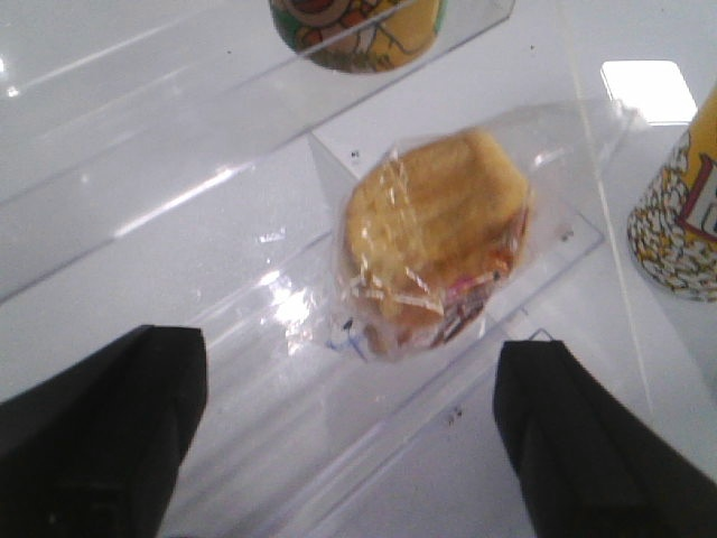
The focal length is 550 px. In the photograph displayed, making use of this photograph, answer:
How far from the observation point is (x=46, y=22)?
50.4 cm

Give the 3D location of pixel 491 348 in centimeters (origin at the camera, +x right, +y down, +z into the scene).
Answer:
(8.5, 6.7, 35.6)

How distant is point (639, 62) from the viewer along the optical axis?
506 millimetres

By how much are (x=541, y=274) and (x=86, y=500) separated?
35.7 cm

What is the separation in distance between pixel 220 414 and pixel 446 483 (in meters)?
0.136

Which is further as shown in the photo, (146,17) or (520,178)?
(146,17)

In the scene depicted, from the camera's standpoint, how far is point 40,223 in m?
0.389

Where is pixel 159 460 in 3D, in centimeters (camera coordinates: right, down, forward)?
(-2.9, 3.1, 8.1)

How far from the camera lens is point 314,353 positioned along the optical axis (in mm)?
346

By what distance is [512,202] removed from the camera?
192 millimetres

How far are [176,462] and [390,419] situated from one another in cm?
25.2

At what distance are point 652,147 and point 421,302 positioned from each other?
1.177 feet

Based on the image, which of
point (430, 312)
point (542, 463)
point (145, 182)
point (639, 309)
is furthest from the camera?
point (145, 182)

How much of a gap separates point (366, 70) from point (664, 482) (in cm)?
16.2

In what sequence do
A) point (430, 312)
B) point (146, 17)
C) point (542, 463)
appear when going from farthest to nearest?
point (146, 17) → point (430, 312) → point (542, 463)

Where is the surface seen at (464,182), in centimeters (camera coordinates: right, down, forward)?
(3.7, -2.2, 19.3)

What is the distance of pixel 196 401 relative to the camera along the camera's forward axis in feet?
0.332

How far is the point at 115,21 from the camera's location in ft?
1.671

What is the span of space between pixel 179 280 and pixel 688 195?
1.053 ft

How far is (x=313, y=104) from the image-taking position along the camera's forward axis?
461 mm

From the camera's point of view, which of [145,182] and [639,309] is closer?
[639,309]

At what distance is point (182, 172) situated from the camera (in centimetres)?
41.9

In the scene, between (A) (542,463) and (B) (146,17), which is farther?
(B) (146,17)
